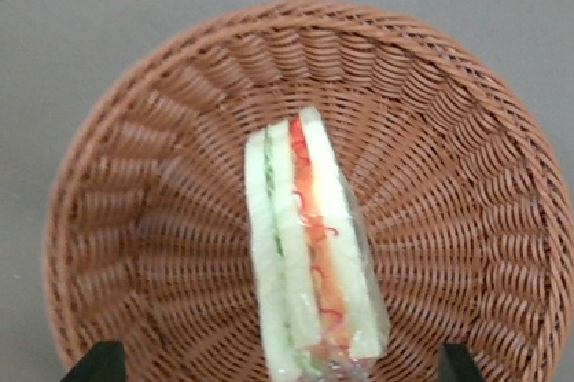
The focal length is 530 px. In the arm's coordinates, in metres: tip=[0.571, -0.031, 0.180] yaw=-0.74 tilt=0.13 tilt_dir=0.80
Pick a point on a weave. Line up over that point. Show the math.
Weave: at (473, 202)
Where the gripper would land: (295, 296)
Error right in the image ≈ 0.107 m
Error up in the image ≈ 0.031 m
Image right, in the arm's axes = (cos(yaw), sin(yaw)) = (cos(-0.74), sin(-0.74)) = (0.738, -0.674)
Image up, in the arm's axes = (-sin(yaw), cos(yaw)) = (0.674, 0.738)
Move = error right × image right + error up × image up = 0.107 × (0.738, -0.674) + 0.031 × (0.674, 0.738) = (0.100, -0.049) m
New position = tip + move = (0.571, -0.031) + (0.100, -0.049) = (0.671, -0.080) m
Length of the move = √(0.100² + (-0.049)²) = 0.111 m
Lined up already (within 0.02 m)? 0.111 ≥ 0.02, so no
